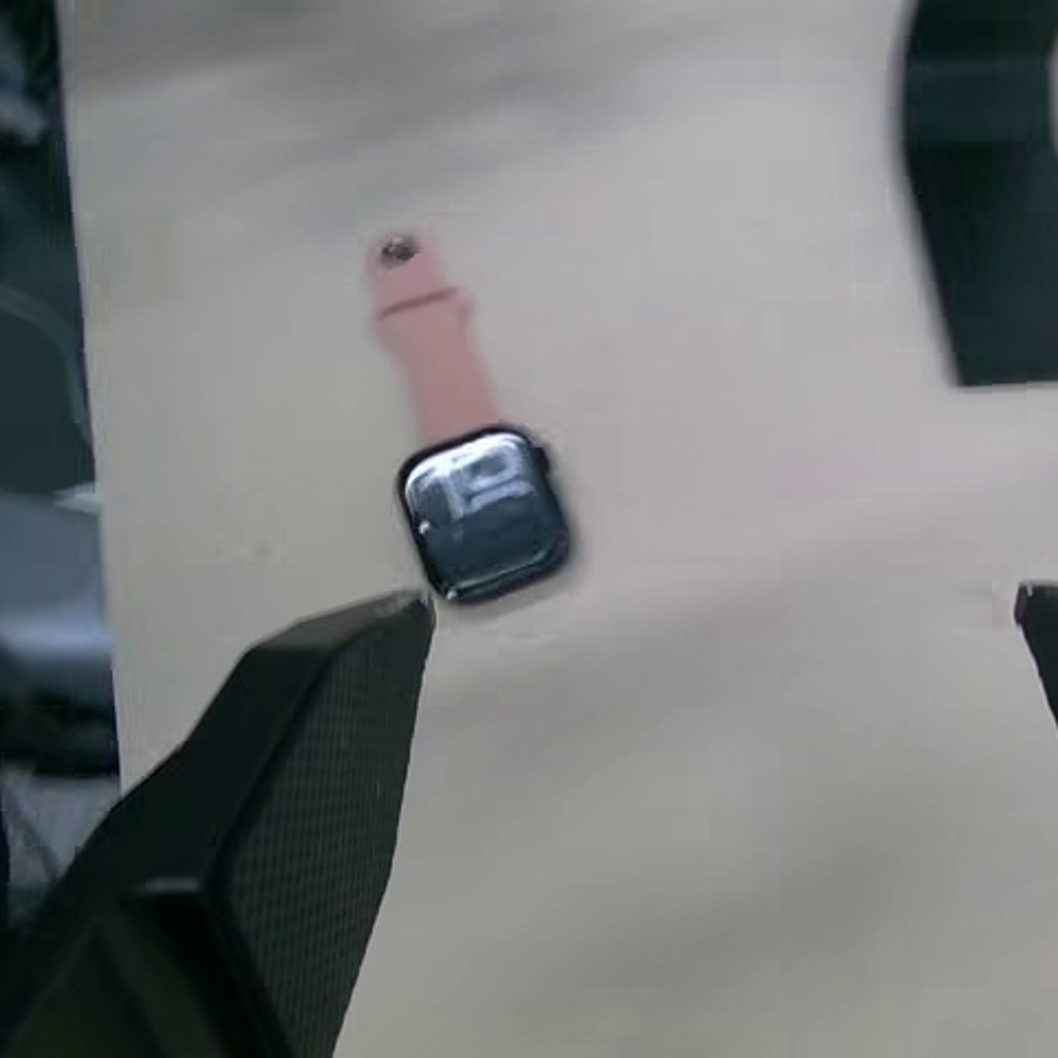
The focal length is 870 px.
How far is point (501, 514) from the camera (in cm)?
20.0
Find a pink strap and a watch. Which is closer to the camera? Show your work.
Pink strap: pixel (422, 309), depth ≈ 24.6 cm
Watch: pixel (479, 501), depth ≈ 20.2 cm
Comparison: 20.2 < 24.6
Closer to the camera: watch
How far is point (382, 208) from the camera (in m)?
0.27
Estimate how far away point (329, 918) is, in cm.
7.0
